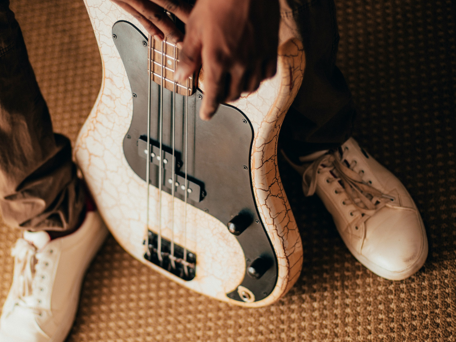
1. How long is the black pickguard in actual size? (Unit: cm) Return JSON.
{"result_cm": 36.8}
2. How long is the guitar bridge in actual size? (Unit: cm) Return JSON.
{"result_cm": 8.5}
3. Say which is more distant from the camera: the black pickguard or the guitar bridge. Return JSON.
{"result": "guitar bridge"}
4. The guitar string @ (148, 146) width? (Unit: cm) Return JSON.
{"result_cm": 0.2}
